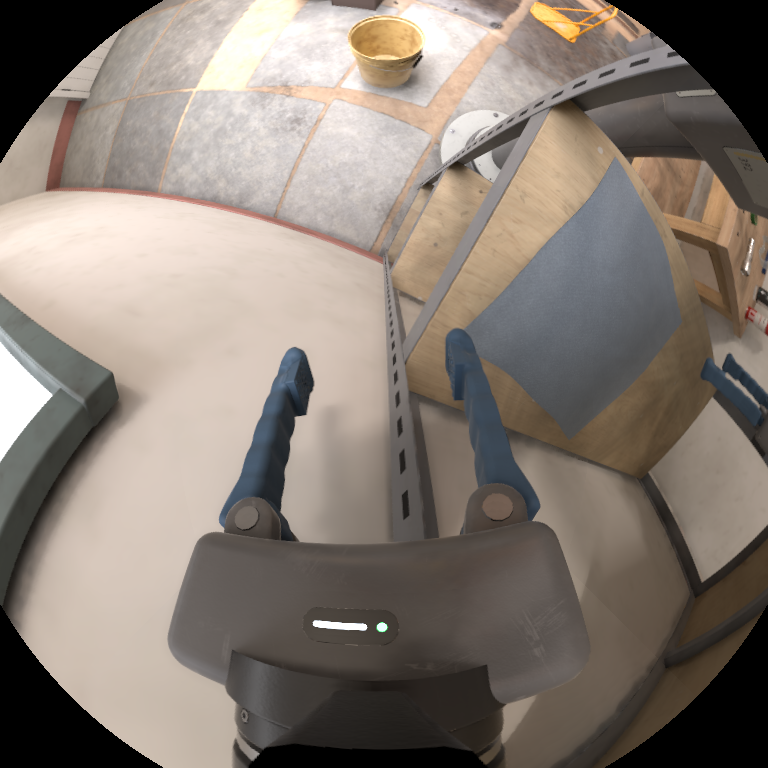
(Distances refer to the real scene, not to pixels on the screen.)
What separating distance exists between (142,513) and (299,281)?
18.70 inches

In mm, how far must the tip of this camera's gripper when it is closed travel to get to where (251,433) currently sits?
115

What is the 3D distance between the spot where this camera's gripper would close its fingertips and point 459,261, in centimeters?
14.0

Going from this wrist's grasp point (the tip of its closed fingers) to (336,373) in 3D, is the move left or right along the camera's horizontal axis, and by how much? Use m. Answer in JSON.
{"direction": "left", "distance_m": 0.050}

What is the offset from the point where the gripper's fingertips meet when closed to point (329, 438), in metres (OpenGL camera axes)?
(-0.042, -0.063, -0.048)

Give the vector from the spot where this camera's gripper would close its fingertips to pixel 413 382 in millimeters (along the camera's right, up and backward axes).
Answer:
(38, -15, -127)

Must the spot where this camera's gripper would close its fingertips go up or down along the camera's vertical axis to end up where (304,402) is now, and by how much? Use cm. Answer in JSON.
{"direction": "down", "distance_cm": 2.7}

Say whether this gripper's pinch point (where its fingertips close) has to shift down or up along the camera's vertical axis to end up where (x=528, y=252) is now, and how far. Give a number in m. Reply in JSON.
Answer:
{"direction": "up", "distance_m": 0.113}

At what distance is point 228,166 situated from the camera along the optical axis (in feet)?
2.686

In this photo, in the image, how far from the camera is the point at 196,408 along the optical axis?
0.179m

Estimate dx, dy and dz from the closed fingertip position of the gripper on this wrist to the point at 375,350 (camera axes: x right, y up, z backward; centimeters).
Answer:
(-0.8, 3.3, -21.4)

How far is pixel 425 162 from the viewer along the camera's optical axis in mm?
879

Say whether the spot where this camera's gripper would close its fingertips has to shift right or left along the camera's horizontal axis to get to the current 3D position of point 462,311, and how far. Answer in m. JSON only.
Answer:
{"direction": "right", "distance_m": 0.084}

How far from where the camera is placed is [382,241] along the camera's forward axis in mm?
1104

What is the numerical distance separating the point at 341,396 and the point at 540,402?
26.3cm

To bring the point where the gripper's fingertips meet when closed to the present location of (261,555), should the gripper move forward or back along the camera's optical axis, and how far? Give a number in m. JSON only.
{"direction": "back", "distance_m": 0.126}

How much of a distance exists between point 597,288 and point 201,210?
1235mm

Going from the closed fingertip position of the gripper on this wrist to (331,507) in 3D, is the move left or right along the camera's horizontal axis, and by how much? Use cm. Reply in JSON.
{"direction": "left", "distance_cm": 3.3}

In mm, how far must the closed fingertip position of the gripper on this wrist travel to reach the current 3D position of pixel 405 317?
426

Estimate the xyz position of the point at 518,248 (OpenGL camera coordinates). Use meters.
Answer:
(0.130, 0.131, -0.212)
